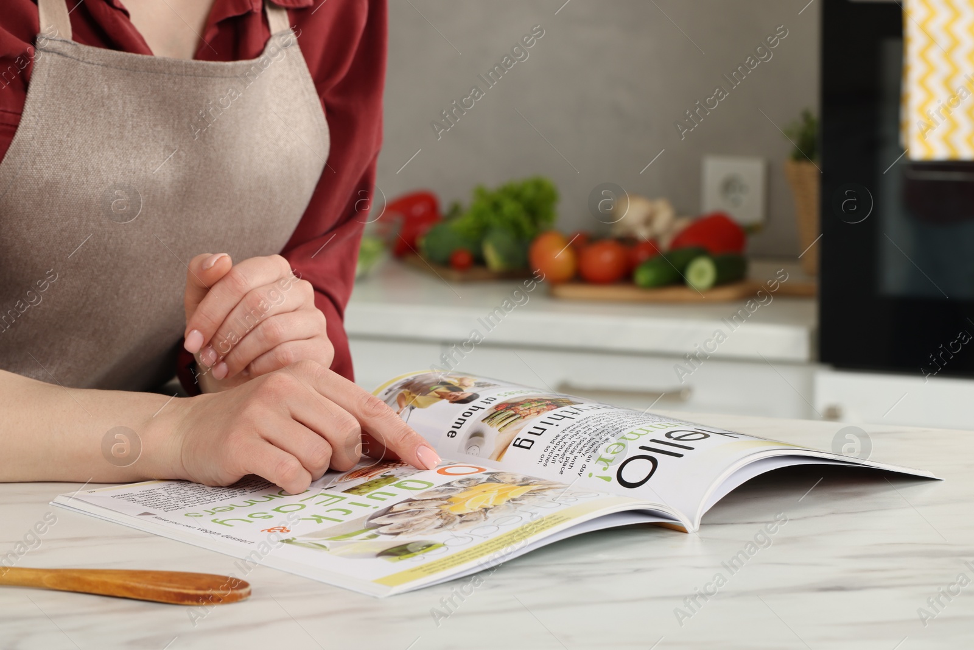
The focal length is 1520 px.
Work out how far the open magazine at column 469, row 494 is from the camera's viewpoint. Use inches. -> 26.0 in.
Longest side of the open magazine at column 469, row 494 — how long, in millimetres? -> 380 mm.
